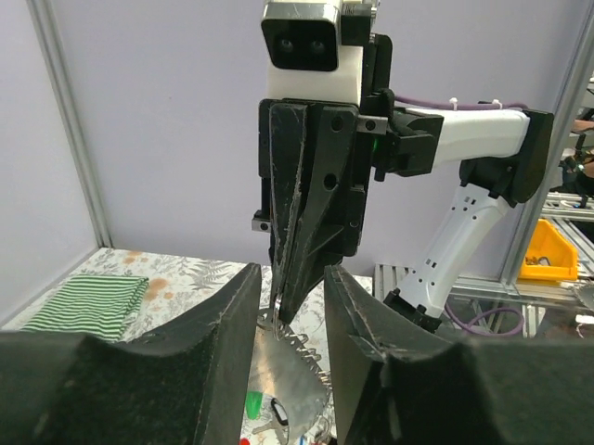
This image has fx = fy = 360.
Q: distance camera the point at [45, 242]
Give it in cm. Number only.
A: 81.3
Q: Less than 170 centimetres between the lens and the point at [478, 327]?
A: Yes
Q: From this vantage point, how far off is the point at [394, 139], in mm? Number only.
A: 310
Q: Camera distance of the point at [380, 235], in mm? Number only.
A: 858
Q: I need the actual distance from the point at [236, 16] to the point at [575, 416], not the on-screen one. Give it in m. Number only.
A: 0.795
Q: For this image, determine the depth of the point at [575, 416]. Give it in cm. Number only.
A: 2.9
